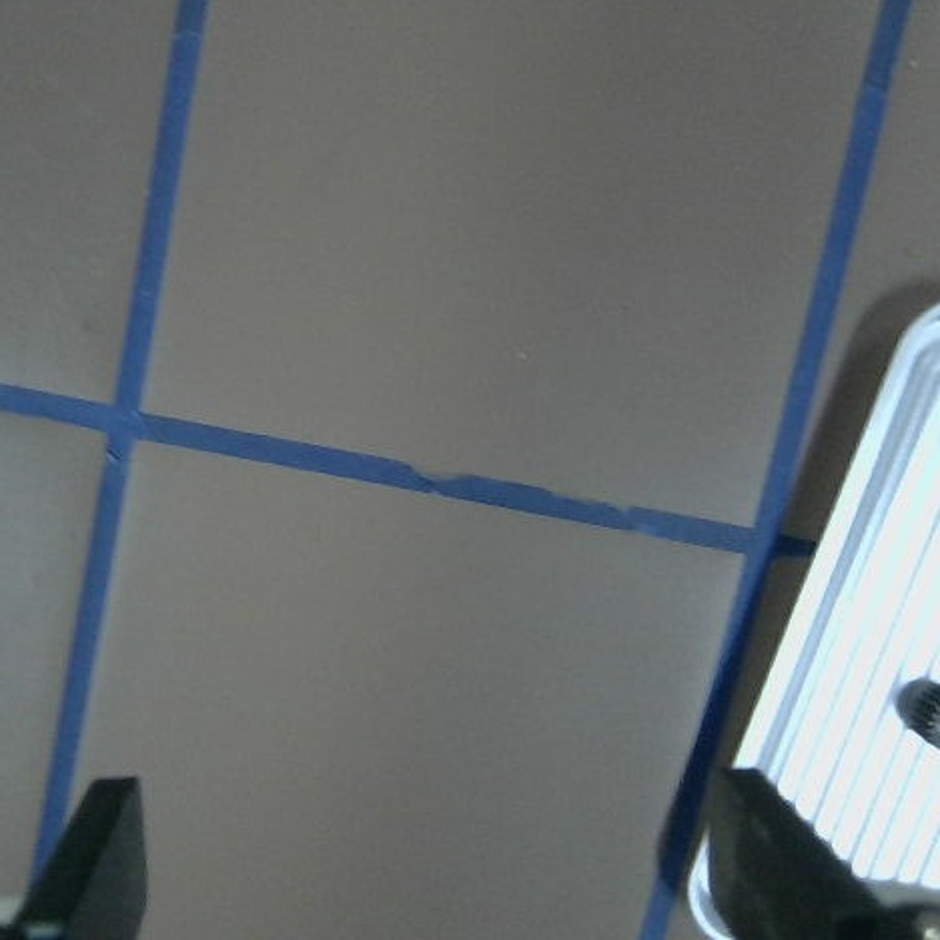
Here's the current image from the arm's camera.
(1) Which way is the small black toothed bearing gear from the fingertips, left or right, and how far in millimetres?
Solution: Right: 203 mm
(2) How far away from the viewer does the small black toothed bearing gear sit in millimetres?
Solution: 341 mm
